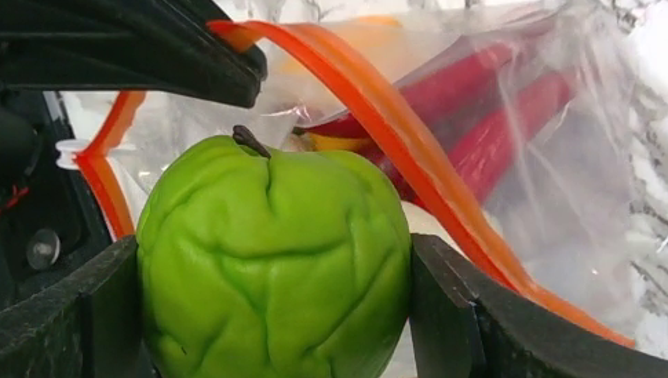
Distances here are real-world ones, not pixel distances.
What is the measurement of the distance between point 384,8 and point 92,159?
0.771 feet

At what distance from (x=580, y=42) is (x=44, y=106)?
0.391 m

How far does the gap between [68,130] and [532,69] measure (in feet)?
1.130

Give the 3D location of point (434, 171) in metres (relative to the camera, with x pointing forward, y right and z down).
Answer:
(0.165, 0.027, -0.005)

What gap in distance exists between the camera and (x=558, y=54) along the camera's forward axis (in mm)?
335

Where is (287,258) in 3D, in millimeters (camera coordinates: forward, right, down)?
(115, -9, 13)

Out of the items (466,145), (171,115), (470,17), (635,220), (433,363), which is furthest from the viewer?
(171,115)

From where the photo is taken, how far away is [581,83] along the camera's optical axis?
1.117 feet

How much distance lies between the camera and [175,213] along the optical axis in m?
0.120

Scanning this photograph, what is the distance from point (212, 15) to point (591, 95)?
0.836 feet

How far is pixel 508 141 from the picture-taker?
0.991 ft

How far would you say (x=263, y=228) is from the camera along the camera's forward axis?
116 mm

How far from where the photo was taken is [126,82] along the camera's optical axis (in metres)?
0.168

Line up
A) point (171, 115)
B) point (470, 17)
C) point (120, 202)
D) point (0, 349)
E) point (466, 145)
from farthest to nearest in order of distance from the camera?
point (171, 115), point (470, 17), point (466, 145), point (120, 202), point (0, 349)

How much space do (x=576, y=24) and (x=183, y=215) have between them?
0.302 m

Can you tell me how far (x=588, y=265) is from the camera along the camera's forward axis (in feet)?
1.044

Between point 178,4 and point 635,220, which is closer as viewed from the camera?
point 178,4

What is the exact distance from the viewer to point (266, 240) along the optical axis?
0.377 feet

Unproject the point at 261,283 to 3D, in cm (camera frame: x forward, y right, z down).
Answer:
(11.4, -1.4, 1.8)

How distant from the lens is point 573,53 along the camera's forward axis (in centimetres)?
34.1

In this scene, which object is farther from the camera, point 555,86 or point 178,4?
point 555,86

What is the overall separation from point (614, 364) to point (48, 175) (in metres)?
0.453

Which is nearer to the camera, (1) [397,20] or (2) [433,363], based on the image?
(2) [433,363]
